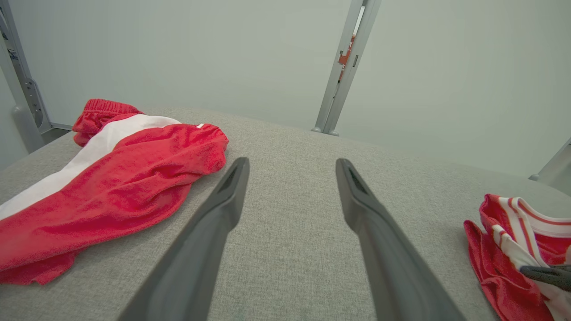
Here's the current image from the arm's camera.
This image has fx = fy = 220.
dist the jersey near <491, 249> to pixel <283, 253>, in millimetres? 218
Could you estimate how far the jersey near <491, 249> is from the camera, in millimetres? 217
Am I right that pixel <186, 92> is closer to the camera than the red garment near <125, 178>, or not? Reply YES or NO. NO.
Depth of pixel <283, 253> from the viewer, in millimetres? 199
I need to know which of pixel <204, 191> and pixel <175, 35> is farther from the camera. pixel <175, 35>
